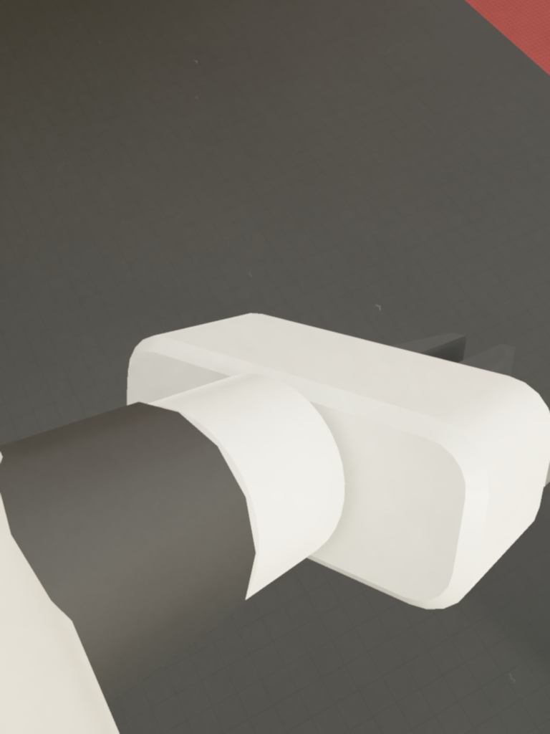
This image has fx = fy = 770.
**Question:** How far is the surface at (x=108, y=639) from me, looking through this camera?
**Answer:** I'd estimate 12.5 centimetres.

**Question:** camera to the surface at (x=324, y=435) distance pls
**Answer:** Estimated at 18.3 centimetres.

**Question:** i need the depth for the surface at (x=100, y=641)
**Answer:** It's 12.4 centimetres away.

**Question:** Which has the larger depth value, the surface at (x=302, y=489) or the surface at (x=198, y=629)?
**Answer:** The more distant is the surface at (x=302, y=489).

